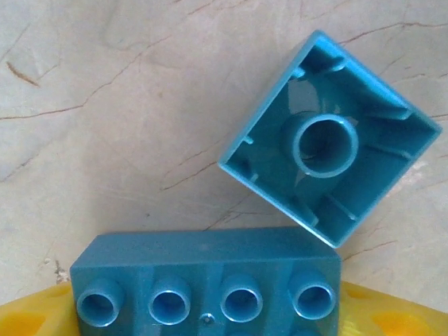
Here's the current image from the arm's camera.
How wide is the blue lego at (330, 137), for grasping purposes? Answer: Maybe 0.032 m.
Range to the blue lego at (330, 137)? Answer: Maybe 0.075 m.
